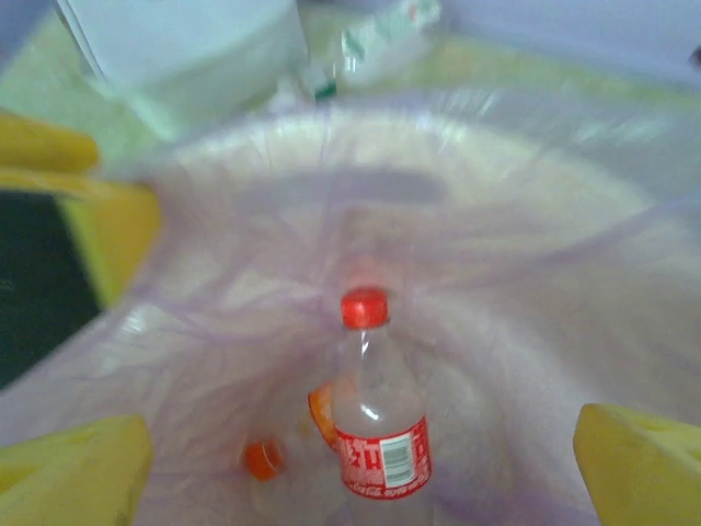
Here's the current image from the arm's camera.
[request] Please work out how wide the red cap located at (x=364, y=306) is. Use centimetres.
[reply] Looks like 2.9 centimetres.
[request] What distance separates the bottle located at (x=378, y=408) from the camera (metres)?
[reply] Roughly 0.273 metres from the viewpoint.
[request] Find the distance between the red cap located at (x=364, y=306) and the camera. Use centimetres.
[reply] 26.2 centimetres, roughly.
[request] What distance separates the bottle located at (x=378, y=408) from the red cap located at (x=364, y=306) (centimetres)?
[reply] roughly 6.8 centimetres
